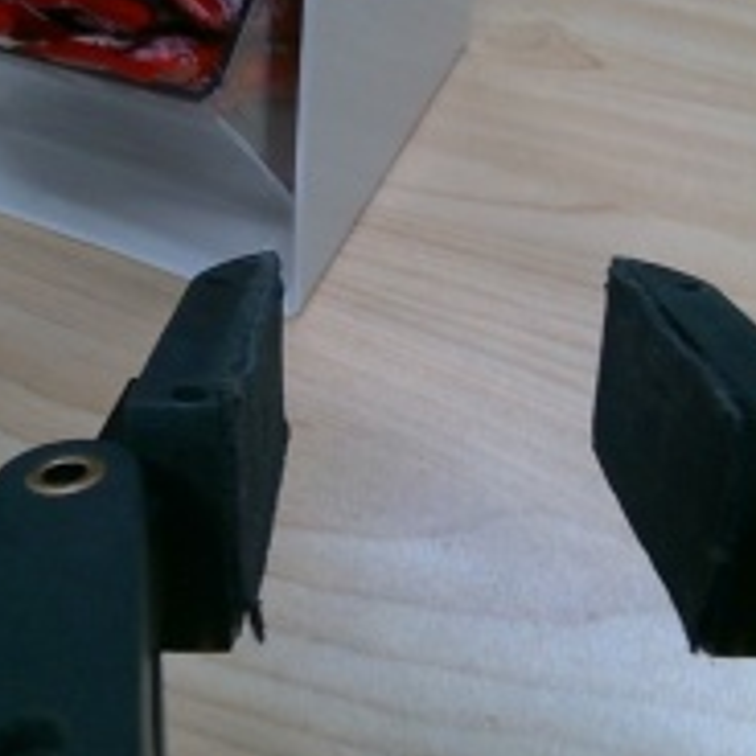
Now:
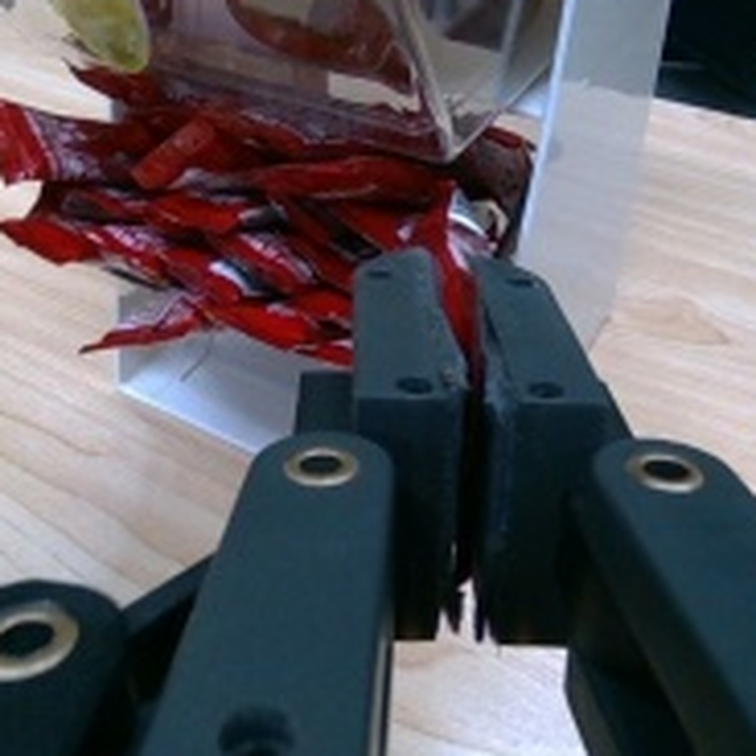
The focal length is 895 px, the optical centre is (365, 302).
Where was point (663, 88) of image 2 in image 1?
out of view
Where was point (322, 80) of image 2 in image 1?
out of view
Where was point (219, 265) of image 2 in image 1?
out of view
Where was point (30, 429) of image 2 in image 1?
out of view
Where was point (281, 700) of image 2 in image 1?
on the gripper
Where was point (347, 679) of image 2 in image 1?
on the gripper
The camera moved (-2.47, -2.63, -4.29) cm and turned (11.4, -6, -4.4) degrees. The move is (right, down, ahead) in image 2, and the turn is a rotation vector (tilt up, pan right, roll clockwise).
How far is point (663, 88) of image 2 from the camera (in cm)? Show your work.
Same point in image 1: out of view, so can't triangulate
Depth ≈ 177.1 cm
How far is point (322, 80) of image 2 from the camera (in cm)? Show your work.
Same point in image 1: out of view, so can't triangulate
Depth ≈ 18.1 cm
